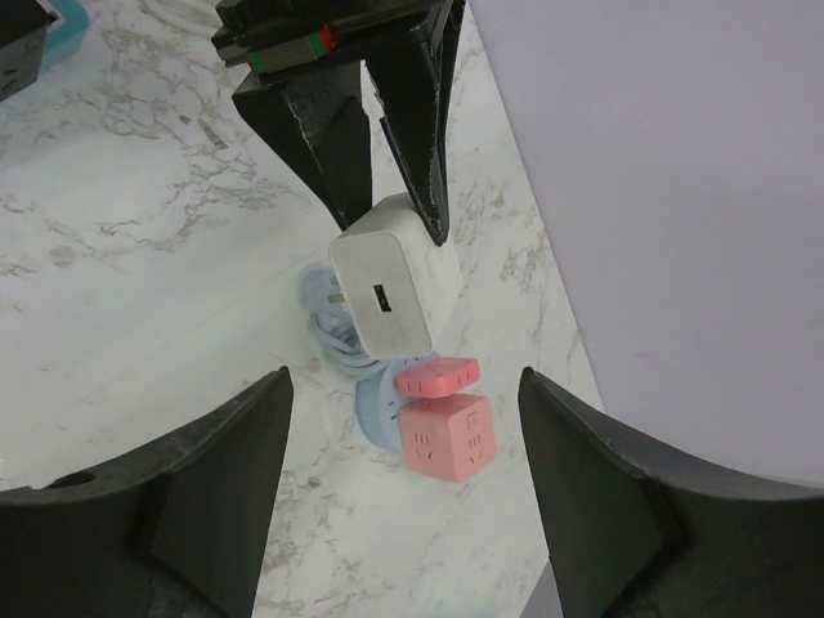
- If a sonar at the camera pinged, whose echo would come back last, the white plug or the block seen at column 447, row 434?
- The block
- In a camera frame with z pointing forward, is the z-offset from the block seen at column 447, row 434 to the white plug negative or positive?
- Negative
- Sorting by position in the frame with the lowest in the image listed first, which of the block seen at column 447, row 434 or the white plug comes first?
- The block
